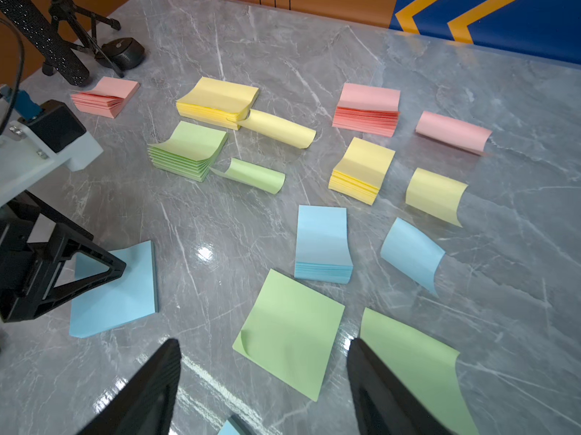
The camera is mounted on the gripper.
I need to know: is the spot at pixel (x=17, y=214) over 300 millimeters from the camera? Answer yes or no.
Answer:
No.
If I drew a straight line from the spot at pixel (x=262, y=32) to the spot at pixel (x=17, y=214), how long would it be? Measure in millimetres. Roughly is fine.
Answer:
448 millimeters.
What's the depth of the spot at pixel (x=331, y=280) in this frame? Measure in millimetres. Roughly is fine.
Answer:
244 millimeters.
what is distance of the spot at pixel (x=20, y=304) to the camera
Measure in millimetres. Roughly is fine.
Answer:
155 millimeters.
